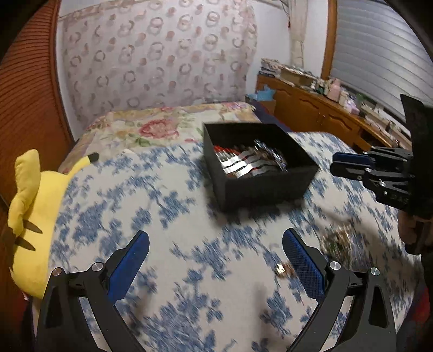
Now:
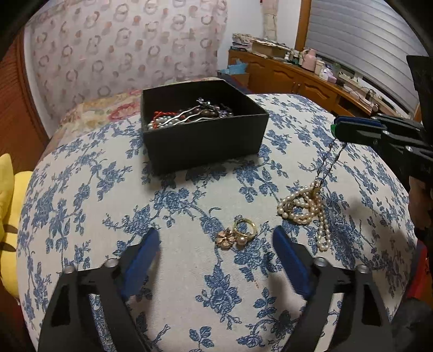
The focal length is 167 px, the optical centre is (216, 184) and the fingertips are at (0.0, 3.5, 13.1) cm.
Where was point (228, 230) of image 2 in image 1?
[284, 262]
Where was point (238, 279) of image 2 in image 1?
[290, 300]
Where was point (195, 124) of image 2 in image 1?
[269, 175]
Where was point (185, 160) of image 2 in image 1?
[248, 200]
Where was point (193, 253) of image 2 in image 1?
[258, 281]
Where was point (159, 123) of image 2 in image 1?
[221, 160]
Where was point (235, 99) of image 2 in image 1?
[288, 145]
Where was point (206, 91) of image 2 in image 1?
[261, 132]
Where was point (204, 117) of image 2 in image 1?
[265, 162]
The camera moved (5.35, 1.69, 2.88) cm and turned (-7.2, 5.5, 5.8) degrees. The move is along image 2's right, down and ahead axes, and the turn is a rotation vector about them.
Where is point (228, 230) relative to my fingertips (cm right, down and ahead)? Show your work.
In image 1: (284, 262)
Lens distortion: too large to triangulate
Depth ~ 13.3 cm
Right of the camera = (x - centre x) * depth / focal length = (228 - 216) * 13.3 / 167 = 1.0 cm
Down from the camera = (y - centre y) * depth / focal length = (230 - 184) * 13.3 / 167 = 3.7 cm
From the fingertips = (right, down, depth) - fingertips = (1.0, 3.7, 13.3) - (0.0, 3.5, 13.1) = (1.0, 0.2, 0.2) cm
Between the fingers? yes
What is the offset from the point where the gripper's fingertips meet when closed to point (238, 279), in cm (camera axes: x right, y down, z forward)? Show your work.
In image 1: (290, 300)
Lens distortion: too large to triangulate
Depth ~ 11.2 cm
Right of the camera ~ 1.7 cm
Down from the camera ~ 7.2 cm
From the fingertips = (right, down, depth) - fingertips = (1.7, 7.2, 11.2) - (0.0, 3.5, 13.1) = (1.7, 3.7, -1.9) cm
Between the fingers? no
